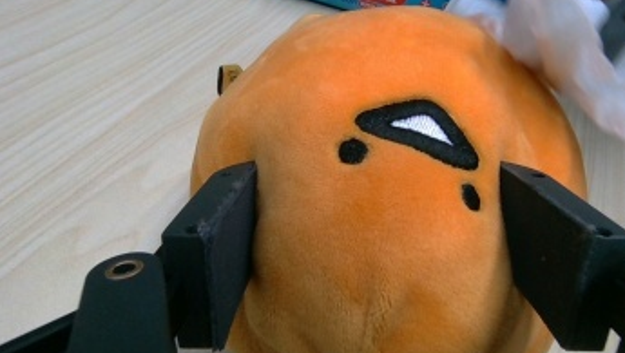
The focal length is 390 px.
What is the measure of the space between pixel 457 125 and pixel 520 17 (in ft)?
0.126

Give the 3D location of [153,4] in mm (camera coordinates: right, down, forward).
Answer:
(-113, -123, 283)

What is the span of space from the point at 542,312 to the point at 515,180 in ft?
0.084

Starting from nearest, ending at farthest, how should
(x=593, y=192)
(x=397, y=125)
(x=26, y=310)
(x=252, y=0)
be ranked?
(x=397, y=125)
(x=26, y=310)
(x=593, y=192)
(x=252, y=0)

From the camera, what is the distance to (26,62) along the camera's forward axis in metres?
0.232

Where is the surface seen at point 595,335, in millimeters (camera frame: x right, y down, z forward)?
(47, 27, 63)

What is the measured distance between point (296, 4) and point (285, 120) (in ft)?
0.813

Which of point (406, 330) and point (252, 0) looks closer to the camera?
point (406, 330)

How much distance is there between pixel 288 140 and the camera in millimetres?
85

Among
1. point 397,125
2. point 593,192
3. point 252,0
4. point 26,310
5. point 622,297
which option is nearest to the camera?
point 622,297

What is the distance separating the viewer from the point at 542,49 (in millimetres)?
95

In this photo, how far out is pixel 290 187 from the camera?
0.268ft

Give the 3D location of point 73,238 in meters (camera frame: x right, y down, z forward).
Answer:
(-0.096, 0.025, 0.166)

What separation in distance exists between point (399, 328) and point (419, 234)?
1.7 centimetres

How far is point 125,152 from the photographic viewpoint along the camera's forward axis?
0.196 metres

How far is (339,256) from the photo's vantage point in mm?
73

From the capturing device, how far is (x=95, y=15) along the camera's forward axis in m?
0.268

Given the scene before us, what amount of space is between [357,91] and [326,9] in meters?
0.245

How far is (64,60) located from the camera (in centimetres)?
23.6

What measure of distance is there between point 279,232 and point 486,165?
0.046 m

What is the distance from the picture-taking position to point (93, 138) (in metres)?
0.201

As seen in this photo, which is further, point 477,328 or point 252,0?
point 252,0

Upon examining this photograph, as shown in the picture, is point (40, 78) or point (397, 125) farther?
point (40, 78)
